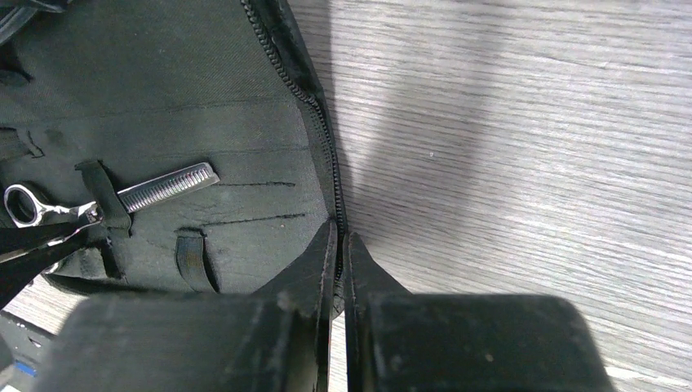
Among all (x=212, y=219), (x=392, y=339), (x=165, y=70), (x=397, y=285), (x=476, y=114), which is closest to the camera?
(x=392, y=339)

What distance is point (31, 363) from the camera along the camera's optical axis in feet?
1.05

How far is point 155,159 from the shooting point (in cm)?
16.5

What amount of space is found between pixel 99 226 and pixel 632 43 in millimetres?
242

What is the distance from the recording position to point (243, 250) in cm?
17.0

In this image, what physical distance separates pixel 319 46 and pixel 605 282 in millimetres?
132

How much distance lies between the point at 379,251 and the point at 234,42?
101mm

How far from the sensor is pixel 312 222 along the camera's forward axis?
152 mm

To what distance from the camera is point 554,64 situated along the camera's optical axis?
0.10 metres

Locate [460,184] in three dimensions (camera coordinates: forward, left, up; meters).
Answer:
(0.128, -0.041, 0.004)

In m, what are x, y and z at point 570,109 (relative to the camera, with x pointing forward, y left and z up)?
(0.108, -0.068, 0.027)

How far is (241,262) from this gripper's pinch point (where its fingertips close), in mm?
58

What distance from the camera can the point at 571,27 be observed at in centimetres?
10.0

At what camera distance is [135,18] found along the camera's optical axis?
0.456 feet

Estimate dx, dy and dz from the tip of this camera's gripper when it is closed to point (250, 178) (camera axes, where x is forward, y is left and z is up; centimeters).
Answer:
(0.3, 3.9, 2.5)

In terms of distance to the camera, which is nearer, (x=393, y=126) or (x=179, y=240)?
(x=393, y=126)

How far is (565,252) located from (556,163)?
33mm

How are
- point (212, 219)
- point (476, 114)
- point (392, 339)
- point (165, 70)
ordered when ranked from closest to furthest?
point (392, 339)
point (476, 114)
point (165, 70)
point (212, 219)

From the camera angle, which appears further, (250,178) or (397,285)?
(250,178)

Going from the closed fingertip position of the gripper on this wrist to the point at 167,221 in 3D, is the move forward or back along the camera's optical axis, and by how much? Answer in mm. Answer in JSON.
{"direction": "forward", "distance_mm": 29}

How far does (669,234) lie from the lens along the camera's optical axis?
0.365 ft

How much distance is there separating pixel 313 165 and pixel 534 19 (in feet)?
0.29

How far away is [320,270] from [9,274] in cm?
13.7

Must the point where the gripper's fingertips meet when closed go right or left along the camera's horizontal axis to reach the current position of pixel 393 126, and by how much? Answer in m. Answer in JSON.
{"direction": "right", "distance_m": 0.020}

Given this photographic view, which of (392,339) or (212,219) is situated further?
(212,219)

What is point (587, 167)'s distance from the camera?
0.11 m

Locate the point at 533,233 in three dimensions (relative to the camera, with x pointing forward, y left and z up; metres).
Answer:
(0.126, -0.066, -0.013)
